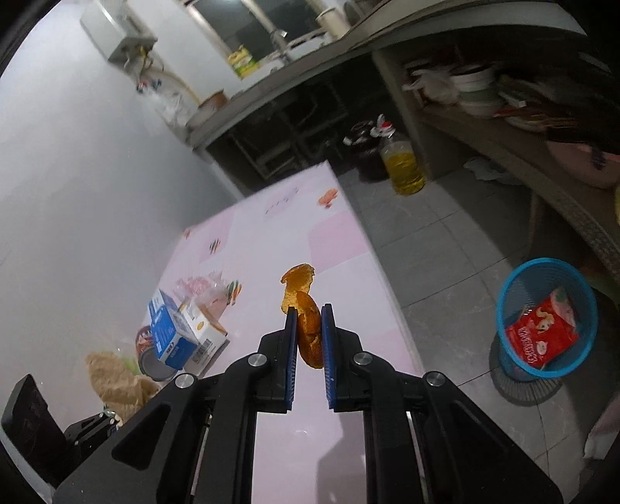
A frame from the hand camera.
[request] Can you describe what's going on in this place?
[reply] This looks like a kitchen with a pale pink and white table, a gray tiled floor and a counter along the back. A black gripper is holding a curled orange-brown piece over the table, with boxes and other items gathered along the wall. Shelves on the right hold stacked containers and other household things.
[request] Depth estimate for the oil jug at pixel column 403, row 163, please.
[reply] 0.945 m.
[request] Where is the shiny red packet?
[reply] In the basket on the floor.
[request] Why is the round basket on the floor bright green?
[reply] It's actually blue.
[request] Distance of the spot at pixel column 254, row 55 from the lens?
[reply] 1.191 m.
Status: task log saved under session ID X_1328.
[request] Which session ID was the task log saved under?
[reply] The task log was saved under session ID X_1328.
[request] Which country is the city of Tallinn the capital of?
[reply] Tallinn is the capital of Estonia.
